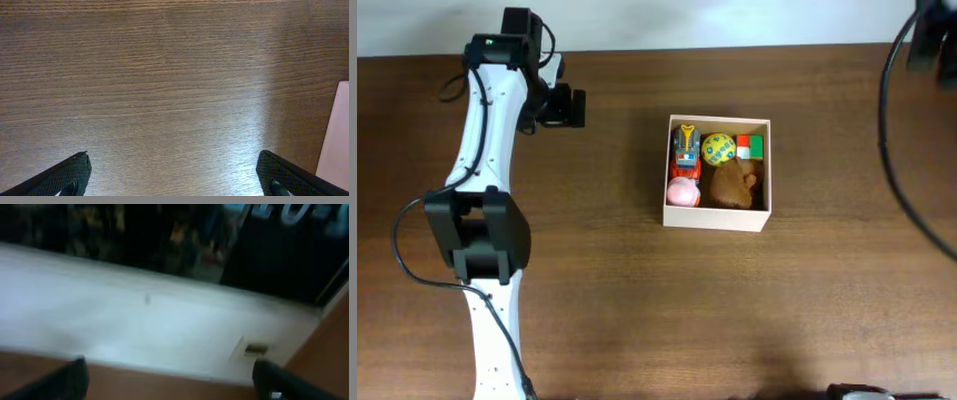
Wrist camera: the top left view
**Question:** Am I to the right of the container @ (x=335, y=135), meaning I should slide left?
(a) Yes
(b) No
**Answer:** (b)

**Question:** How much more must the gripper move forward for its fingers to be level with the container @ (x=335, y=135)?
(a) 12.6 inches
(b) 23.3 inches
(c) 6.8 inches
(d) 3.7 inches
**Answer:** (d)

